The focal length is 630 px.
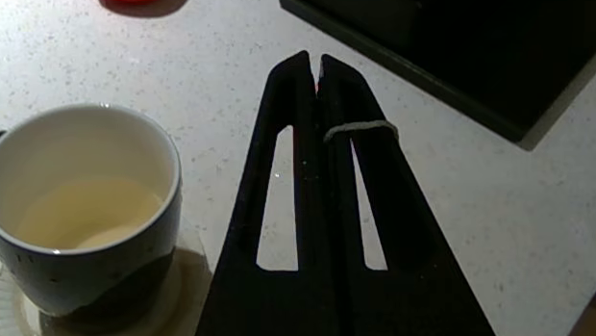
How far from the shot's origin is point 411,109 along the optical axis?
1.572ft

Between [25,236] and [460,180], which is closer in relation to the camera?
[25,236]

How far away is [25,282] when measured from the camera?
0.28 meters

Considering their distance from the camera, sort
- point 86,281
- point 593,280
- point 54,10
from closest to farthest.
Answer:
point 86,281
point 593,280
point 54,10

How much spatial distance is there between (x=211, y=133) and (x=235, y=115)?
0.03 m

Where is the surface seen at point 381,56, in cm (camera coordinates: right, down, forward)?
(6.6, -8.9, 49.7)

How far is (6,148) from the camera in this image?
29.1 cm

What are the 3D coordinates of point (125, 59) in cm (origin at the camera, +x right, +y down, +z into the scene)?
(-13.7, -8.6, 48.1)

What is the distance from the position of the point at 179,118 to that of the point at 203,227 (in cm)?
9.4

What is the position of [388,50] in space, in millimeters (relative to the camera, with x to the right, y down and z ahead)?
(72, -93, 494)

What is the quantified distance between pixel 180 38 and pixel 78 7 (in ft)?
0.32

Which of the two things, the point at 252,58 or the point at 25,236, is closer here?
the point at 25,236

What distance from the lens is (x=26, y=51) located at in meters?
0.47

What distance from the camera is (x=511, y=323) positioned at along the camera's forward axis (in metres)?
0.37

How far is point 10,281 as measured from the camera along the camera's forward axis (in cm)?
34.4

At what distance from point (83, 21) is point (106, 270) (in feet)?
0.98

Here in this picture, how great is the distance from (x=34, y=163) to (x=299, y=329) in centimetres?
26.8

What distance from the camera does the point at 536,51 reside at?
1.717 ft

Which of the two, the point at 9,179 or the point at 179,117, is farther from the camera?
the point at 179,117

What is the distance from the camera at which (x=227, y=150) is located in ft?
1.42

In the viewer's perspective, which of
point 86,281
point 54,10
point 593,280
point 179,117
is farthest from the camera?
point 54,10

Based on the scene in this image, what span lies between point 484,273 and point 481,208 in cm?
5.0

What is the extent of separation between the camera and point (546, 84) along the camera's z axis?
1.635 feet
